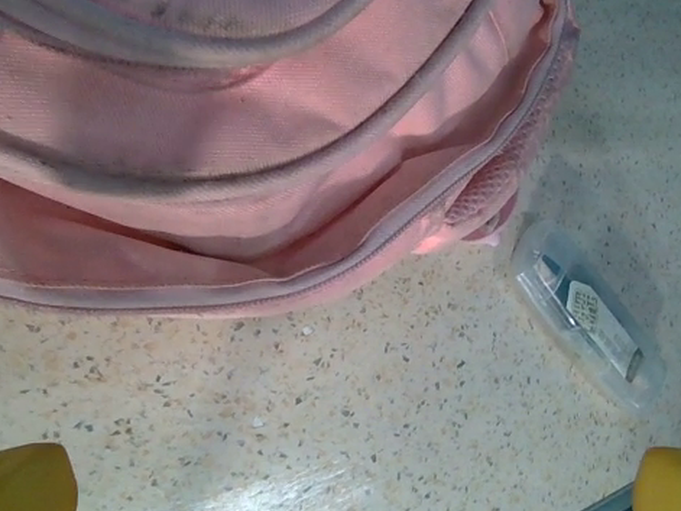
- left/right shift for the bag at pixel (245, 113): left by 26 mm
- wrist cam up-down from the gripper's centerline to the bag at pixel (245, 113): up by 45 mm
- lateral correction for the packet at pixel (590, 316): right
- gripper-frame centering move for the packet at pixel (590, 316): right by 127 mm, down by 85 mm
